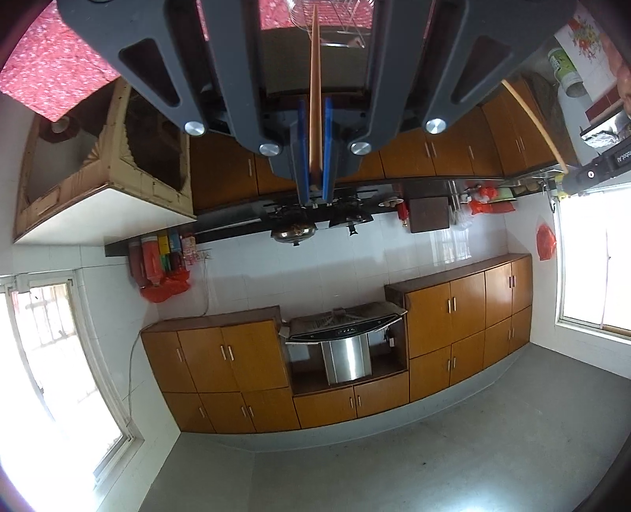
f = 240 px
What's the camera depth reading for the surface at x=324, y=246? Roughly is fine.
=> roughly 1.9 metres
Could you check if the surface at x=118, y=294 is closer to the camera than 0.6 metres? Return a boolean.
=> false
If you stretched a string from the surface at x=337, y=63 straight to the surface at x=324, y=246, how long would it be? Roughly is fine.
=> roughly 1.3 metres
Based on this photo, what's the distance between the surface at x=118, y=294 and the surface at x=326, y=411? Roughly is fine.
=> roughly 1.8 metres
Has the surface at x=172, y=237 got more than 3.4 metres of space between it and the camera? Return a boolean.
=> false
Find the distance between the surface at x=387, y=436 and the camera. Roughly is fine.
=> roughly 1.5 metres
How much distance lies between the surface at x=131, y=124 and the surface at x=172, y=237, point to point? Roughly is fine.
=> roughly 0.9 metres
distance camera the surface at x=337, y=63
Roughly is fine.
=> roughly 1.1 metres
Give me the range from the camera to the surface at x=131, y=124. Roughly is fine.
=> roughly 0.9 metres
